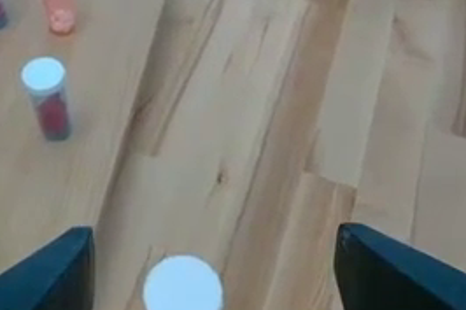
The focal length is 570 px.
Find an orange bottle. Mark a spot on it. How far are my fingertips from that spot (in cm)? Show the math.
Where the fingertips would meet: at (216, 252), depth ≈ 11.0 cm
Orange bottle: at (184, 303), depth ≈ 31.7 cm
Ahead = object depth - fingertip depth = 31.7 - 11.0 = 20.7 cm
Right of the fingertips ≈ 0.2 cm
Down from the fingertips ≈ 6.5 cm
Straight-line distance = sqrt(ahead^2 + right^2 + down^2) = sqrt(20.7^2 + 0.2^2 + 6.5^2) = 21.7 cm
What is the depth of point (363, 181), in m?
0.439
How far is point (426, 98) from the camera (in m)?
0.484
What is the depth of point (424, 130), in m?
0.466
